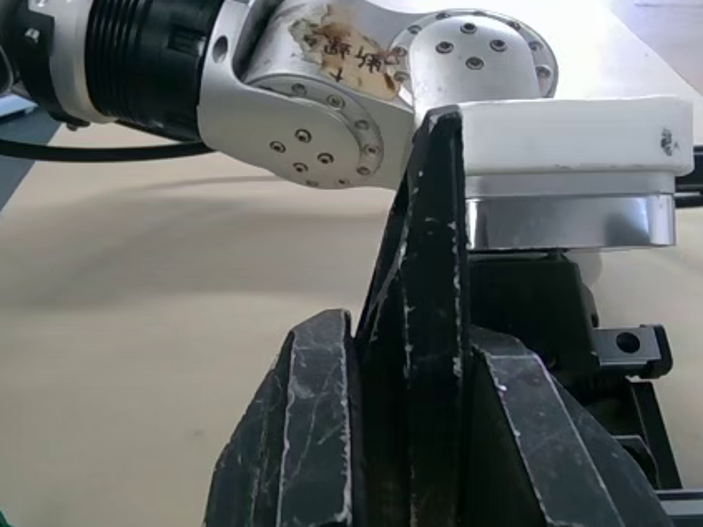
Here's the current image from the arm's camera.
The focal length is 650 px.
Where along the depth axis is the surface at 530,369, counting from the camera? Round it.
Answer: 3 in
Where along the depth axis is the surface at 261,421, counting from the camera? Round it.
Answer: 3 in
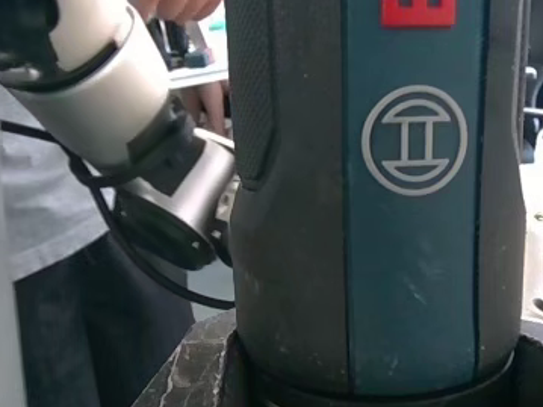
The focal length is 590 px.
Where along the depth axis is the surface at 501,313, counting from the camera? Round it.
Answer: 3 in
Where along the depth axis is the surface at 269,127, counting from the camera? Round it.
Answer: 3 in
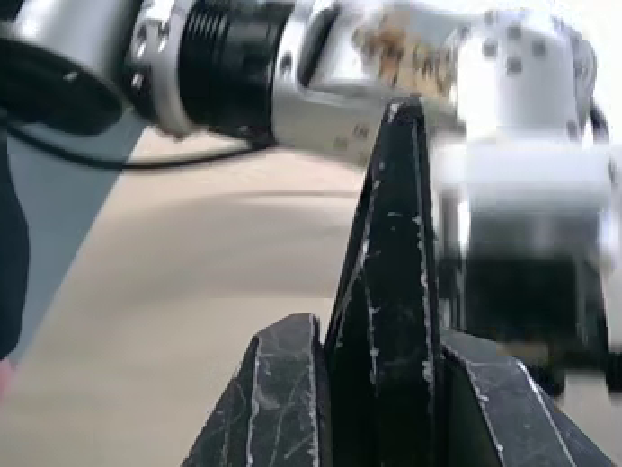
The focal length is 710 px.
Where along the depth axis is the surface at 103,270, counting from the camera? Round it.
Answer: 13 in
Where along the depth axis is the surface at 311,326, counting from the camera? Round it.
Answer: 3 in
